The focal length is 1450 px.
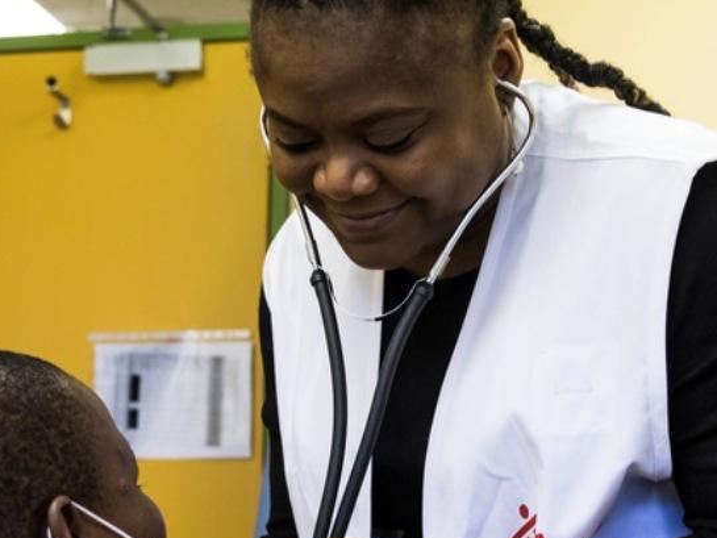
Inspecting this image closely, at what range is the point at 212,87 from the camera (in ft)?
8.68

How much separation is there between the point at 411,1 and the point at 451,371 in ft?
0.82

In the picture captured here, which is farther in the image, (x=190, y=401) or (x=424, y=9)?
(x=190, y=401)

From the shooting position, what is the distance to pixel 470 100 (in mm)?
937

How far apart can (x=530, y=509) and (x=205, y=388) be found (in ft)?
5.53

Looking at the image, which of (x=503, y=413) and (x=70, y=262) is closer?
(x=503, y=413)

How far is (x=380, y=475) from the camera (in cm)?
102

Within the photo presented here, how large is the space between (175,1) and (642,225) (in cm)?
195

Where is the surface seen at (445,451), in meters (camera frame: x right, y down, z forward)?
(0.06, 0.12, 0.95)

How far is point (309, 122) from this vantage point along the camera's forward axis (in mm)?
907

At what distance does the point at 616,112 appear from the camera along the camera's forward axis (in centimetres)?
102

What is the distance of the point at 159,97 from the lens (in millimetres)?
2664

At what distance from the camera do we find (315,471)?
3.40ft

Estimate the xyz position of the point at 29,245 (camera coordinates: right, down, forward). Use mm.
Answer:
(-607, -43, 2673)

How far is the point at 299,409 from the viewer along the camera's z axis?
107cm

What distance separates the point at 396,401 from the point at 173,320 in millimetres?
1609

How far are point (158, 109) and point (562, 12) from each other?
0.75 metres

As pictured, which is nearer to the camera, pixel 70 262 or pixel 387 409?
pixel 387 409

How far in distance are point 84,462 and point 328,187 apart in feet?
0.81

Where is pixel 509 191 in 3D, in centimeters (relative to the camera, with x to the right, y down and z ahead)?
(10, -5, 100)

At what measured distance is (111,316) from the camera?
2.62 m
